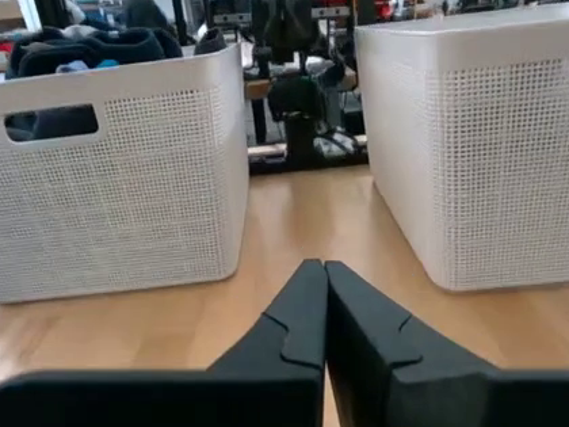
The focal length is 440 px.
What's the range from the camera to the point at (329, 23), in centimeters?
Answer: 58.3 cm
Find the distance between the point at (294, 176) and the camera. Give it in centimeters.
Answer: 76.0 cm
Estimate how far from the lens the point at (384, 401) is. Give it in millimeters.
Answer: 63 mm
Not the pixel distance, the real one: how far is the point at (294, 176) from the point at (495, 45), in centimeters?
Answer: 48.2 cm
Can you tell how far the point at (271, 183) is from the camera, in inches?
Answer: 29.0 in
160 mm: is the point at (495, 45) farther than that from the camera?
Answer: yep
